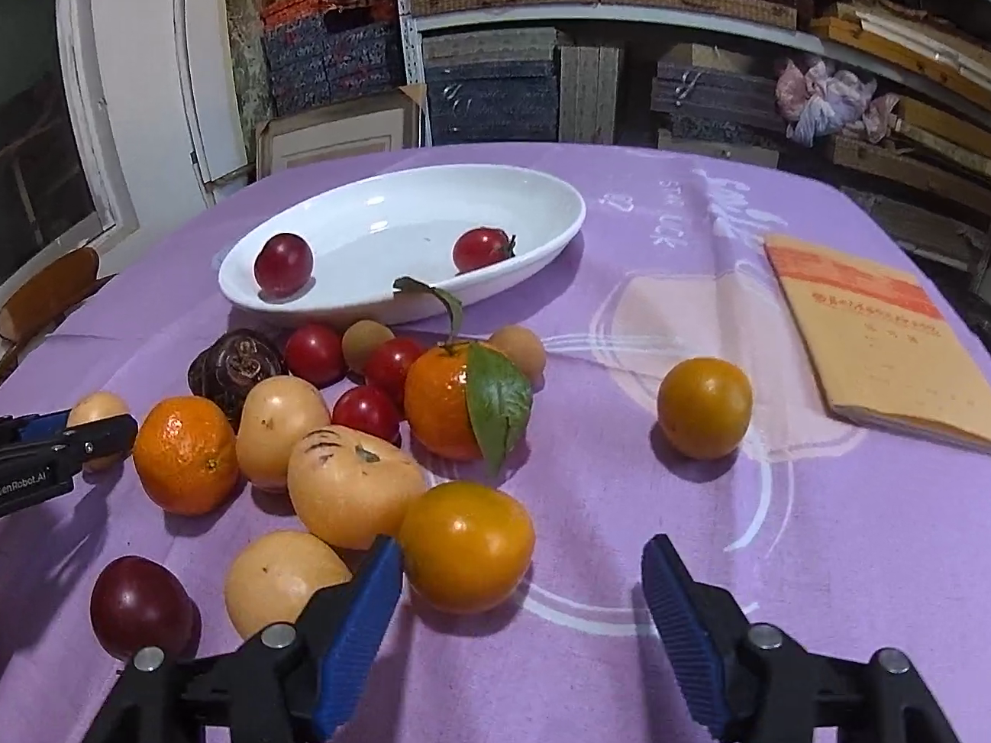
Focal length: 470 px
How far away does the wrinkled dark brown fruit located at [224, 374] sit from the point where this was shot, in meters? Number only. 0.183
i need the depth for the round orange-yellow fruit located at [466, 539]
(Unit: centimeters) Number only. 11.8
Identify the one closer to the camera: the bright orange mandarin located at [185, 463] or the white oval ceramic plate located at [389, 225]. bright orange mandarin
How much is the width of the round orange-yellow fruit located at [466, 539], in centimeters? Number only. 3.6
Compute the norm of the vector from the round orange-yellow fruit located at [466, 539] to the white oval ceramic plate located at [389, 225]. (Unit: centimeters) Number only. 31.9
